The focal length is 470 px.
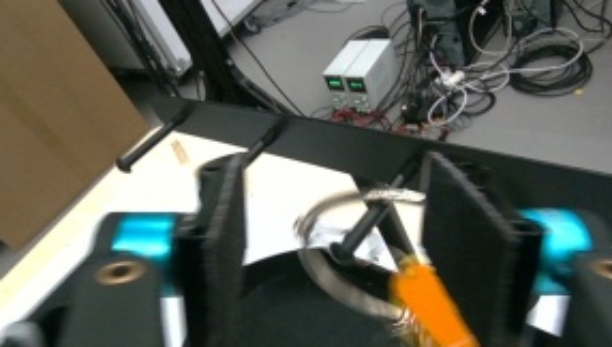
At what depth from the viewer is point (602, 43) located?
142.5 centimetres

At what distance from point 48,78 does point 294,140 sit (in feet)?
5.973

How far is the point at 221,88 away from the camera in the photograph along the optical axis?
146.2cm

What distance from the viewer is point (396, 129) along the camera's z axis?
1.470 meters

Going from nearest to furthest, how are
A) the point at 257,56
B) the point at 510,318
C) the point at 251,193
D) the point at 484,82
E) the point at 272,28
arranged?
the point at 510,318 → the point at 251,193 → the point at 484,82 → the point at 257,56 → the point at 272,28

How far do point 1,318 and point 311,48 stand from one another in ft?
5.961

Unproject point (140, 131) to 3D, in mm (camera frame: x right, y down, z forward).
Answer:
(-739, -186, 2043)

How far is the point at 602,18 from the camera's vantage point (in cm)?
150.4

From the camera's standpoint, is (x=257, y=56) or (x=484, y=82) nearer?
(x=484, y=82)

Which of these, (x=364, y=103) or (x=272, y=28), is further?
(x=272, y=28)

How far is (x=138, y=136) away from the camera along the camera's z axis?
6.690 ft

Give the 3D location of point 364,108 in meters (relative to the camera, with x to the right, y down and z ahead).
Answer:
(0.196, -0.219, 1.572)

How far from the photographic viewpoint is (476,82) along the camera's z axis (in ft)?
4.857

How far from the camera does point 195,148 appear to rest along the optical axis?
59.8 cm

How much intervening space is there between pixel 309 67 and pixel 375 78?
20.45 inches

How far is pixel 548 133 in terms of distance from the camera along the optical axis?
1253 millimetres

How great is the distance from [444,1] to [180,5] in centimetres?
79.9
